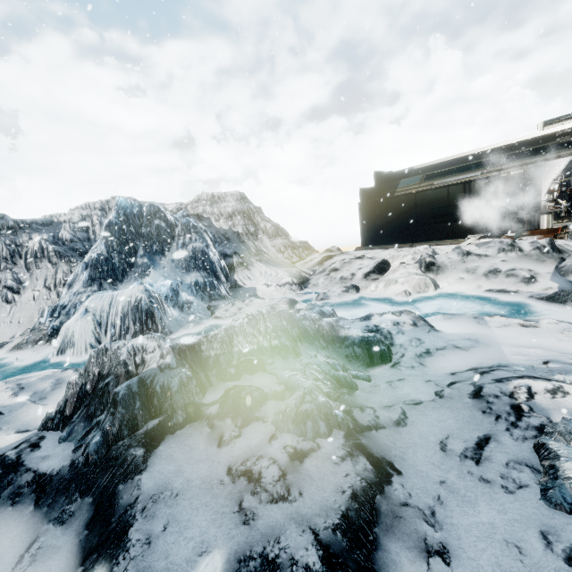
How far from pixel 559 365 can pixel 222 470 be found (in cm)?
450

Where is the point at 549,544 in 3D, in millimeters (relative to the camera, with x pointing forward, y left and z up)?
(1830, -1684, -1656)

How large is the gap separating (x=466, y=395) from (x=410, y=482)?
150 centimetres

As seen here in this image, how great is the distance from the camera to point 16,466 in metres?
3.08

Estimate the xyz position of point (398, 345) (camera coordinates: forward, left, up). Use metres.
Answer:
(5.19, -2.04, -1.08)

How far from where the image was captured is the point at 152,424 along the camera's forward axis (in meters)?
3.07

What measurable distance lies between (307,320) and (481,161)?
47.7ft

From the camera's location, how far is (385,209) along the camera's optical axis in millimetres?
16594

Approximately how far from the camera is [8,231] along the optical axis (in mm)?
12914

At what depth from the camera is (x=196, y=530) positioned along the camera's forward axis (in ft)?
6.88

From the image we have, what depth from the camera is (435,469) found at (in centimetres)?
255

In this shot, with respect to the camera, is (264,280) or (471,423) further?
(264,280)

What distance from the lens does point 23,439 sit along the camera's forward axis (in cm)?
368

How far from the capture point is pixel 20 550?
238cm

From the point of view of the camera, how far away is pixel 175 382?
337 centimetres

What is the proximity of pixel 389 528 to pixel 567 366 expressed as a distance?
354 centimetres

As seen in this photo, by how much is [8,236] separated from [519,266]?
2008 centimetres

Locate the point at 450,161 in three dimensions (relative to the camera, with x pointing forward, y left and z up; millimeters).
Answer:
(16031, -9243, 6989)

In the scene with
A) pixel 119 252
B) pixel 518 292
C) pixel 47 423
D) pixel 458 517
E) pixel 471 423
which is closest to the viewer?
pixel 458 517

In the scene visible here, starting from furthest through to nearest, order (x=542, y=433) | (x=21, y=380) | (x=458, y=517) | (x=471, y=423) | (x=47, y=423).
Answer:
(x=21, y=380), (x=47, y=423), (x=471, y=423), (x=542, y=433), (x=458, y=517)

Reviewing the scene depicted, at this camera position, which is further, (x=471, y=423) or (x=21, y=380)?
(x=21, y=380)

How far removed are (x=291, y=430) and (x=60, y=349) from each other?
7.56 metres

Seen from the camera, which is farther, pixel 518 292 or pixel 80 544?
pixel 518 292
